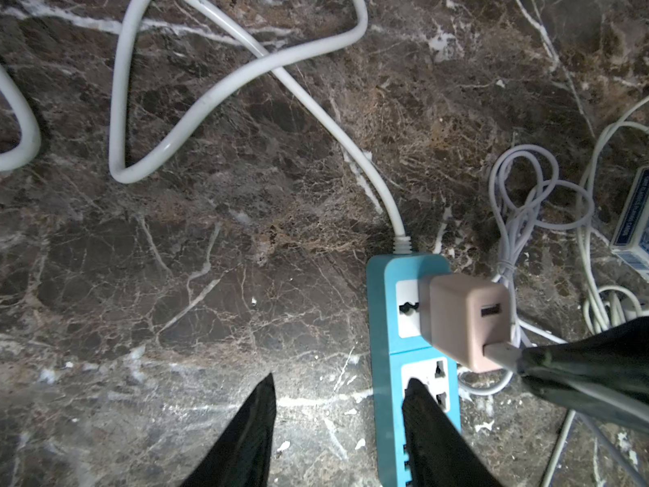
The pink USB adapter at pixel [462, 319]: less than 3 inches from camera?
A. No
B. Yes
A. No

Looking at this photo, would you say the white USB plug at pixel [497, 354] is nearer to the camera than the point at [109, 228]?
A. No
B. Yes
B. Yes

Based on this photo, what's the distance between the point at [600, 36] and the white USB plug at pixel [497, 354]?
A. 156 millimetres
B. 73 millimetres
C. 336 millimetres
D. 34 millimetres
C. 336 millimetres

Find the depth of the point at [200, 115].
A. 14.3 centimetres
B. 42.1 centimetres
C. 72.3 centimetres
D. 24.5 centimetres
A. 14.3 centimetres

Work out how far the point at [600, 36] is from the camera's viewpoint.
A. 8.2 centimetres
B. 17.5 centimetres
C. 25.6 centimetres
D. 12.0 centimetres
C. 25.6 centimetres

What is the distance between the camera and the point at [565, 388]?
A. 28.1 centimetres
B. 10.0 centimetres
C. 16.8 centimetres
B. 10.0 centimetres

